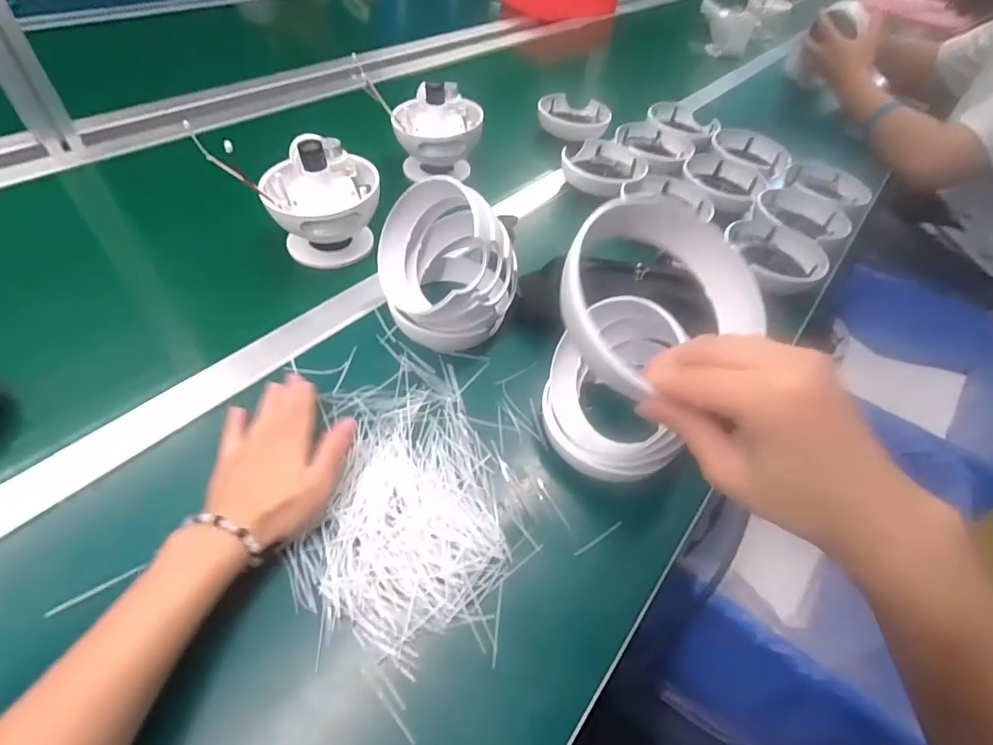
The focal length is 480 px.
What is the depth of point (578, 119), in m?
0.778
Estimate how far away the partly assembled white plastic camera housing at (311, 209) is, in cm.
52.1
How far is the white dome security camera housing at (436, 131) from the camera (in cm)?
64.7
